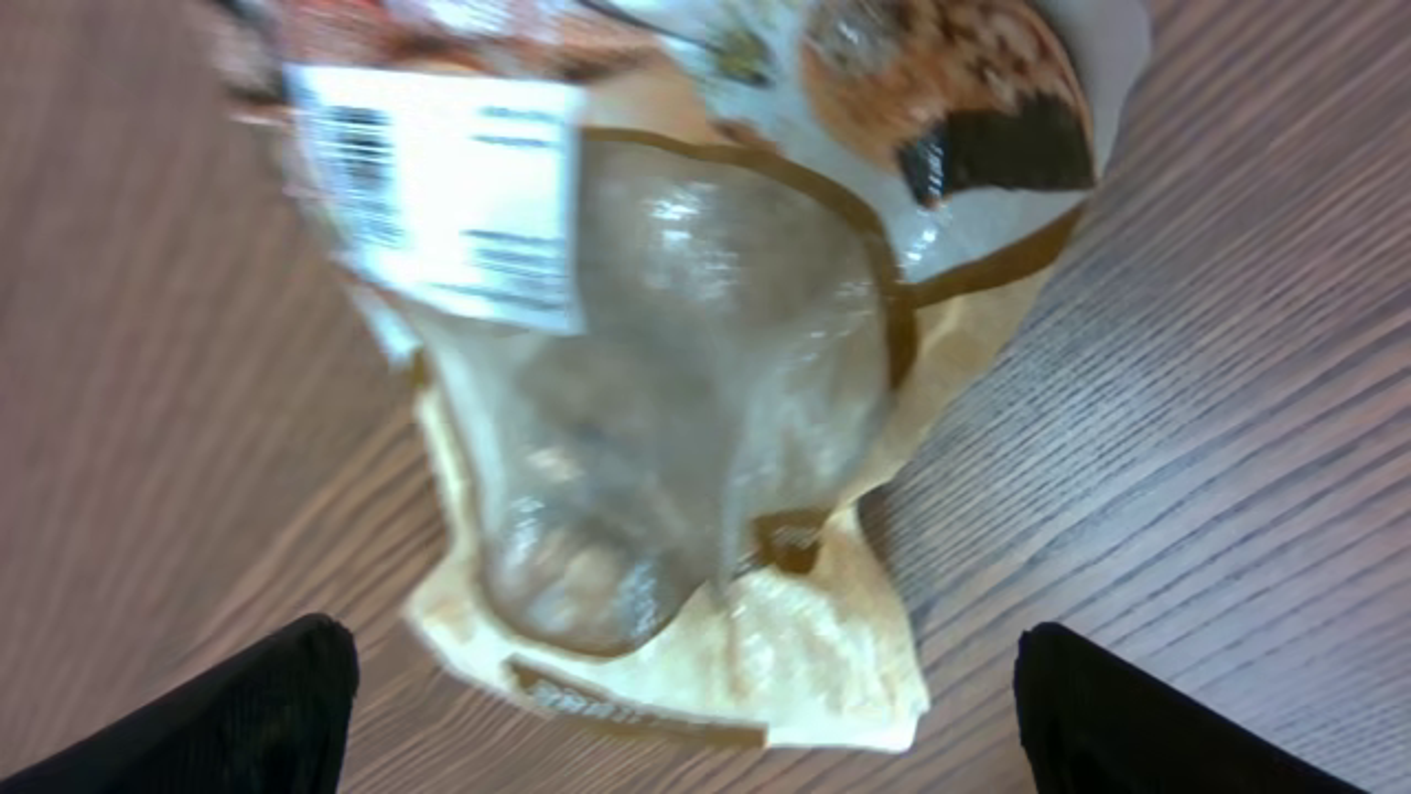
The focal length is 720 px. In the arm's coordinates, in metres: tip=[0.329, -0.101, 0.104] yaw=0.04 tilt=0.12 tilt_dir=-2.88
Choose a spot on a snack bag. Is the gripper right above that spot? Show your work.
Snack bag: at (697, 212)
Going straight down, the gripper lands at: (729, 463)
Offset right in the image ≈ -0.006 m
Offset up in the image ≈ 0.049 m
Image right, in the arm's axes = (cos(yaw), sin(yaw)) = (cos(0.04), sin(0.04)) = (0.999, 0.040)
Image up, in the arm's axes = (-sin(yaw), cos(yaw)) = (-0.040, 0.999)
Move = offset right × image right + offset up × image up = -0.006 × (0.999, 0.040) + 0.049 × (-0.040, 0.999) = (-0.008, 0.049) m
Target = tip + move = (0.329, -0.101) + (-0.008, 0.049) = (0.321, -0.052) m
Length of the move = √((-0.008)² + 0.049²) = 0.050 m
Lined up (within 0.02 m)? 0.050 ≥ 0.02, so no
